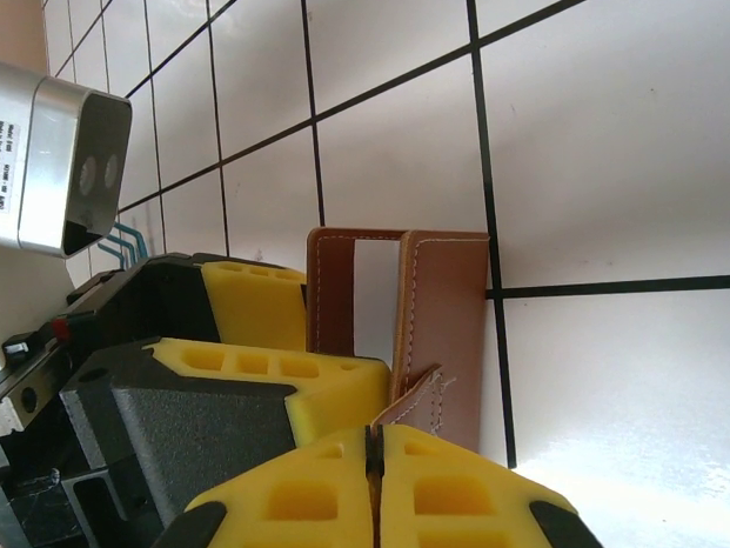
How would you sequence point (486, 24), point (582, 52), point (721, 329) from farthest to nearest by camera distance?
1. point (486, 24)
2. point (582, 52)
3. point (721, 329)

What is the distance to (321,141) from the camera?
0.252m

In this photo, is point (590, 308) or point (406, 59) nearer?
point (590, 308)

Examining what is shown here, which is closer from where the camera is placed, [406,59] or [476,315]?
[476,315]

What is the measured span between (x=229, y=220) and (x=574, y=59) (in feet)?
0.759

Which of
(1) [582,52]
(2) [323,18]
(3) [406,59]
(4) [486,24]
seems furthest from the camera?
(2) [323,18]

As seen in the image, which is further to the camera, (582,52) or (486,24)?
(486,24)

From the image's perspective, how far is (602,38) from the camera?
0.155 metres

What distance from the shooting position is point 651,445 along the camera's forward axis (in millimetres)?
149

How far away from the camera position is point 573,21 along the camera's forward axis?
16.1cm

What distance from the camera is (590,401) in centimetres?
16.2

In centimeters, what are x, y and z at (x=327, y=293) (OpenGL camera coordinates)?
(-1.2, -0.6, -15.3)

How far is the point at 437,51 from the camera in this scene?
199mm

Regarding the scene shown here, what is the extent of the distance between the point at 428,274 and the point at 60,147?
97 millimetres

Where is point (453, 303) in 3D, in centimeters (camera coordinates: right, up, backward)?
(2.9, -1.0, -15.3)

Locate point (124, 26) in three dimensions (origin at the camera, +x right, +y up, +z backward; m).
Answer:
(-0.223, 0.229, -0.428)

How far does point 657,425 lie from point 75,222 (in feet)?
0.594

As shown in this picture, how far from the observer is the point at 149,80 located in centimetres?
39.5

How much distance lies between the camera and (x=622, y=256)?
0.153 m

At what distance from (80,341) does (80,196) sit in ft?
0.137

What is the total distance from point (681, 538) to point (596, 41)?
0.164 metres

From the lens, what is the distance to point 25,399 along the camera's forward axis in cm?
10.8

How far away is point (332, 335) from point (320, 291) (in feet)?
0.053
